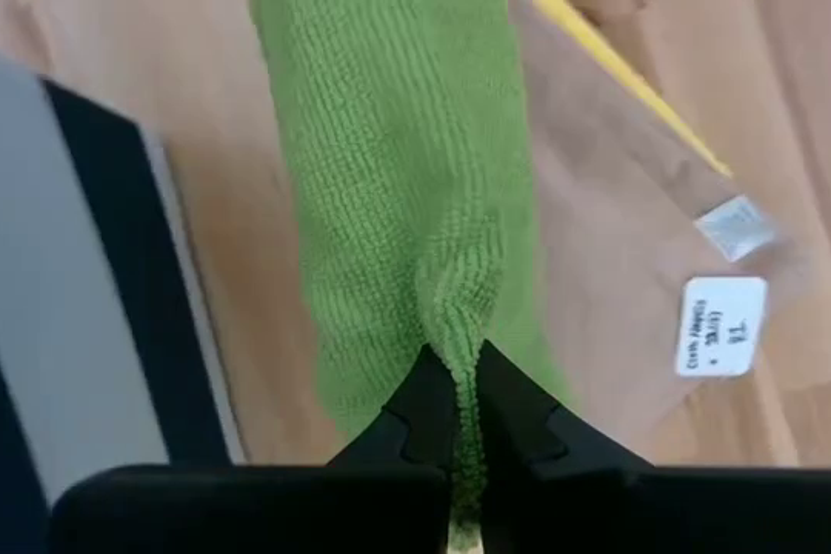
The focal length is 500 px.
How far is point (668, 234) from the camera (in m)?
0.253
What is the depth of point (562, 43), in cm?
24.7
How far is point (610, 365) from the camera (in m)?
0.264
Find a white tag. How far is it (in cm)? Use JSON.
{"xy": [722, 317], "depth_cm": 25.3}
